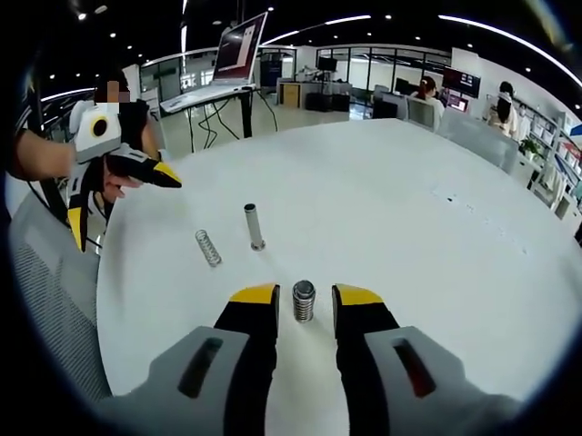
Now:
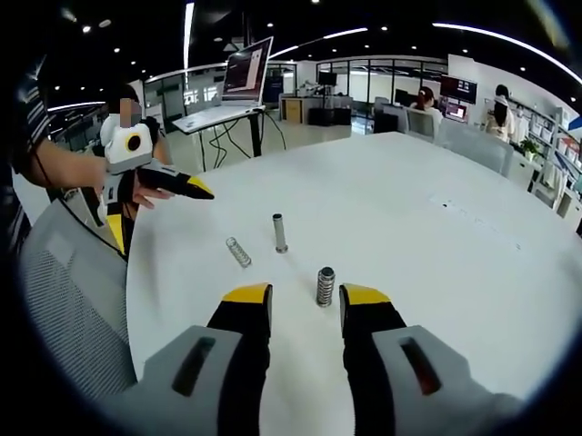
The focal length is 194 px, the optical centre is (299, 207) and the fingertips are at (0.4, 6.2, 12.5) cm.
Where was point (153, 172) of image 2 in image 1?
[121, 158]
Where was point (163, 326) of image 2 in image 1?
[126, 328]
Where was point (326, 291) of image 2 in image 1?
[304, 307]
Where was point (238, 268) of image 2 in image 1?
[207, 266]
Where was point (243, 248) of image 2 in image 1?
[213, 243]
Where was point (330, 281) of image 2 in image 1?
[308, 299]
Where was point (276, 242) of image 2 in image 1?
[251, 238]
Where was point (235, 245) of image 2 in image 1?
[205, 239]
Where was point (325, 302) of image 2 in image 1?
[304, 317]
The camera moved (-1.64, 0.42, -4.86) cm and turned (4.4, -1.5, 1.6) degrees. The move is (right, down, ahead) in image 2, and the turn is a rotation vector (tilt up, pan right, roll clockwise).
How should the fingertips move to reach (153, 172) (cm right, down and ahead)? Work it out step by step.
Same point in image 1: (121, 158)
Lens distortion: too large to triangulate
Depth by eye ≈ 21.9 cm
Right of the camera ≈ -21.3 cm
Down from the camera ≈ -5.2 cm
Offset = (right, down, depth) - fingertips = (-21.3, -5.2, 21.9) - (0.4, 6.2, 12.5) = (-21.7, -11.4, 9.4) cm
Between the fingers? no
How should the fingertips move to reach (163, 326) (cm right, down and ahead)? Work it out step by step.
Same point in image 1: (126, 328)
Lens distortion: too large to triangulate
Depth by eye ≈ 15.0 cm
Right of the camera ≈ -15.9 cm
Down from the camera ≈ 14.0 cm
Offset = (right, down, depth) - fingertips = (-15.9, 14.0, 15.0) - (0.4, 6.2, 12.5) = (-16.3, 7.8, 2.5) cm
Between the fingers? no
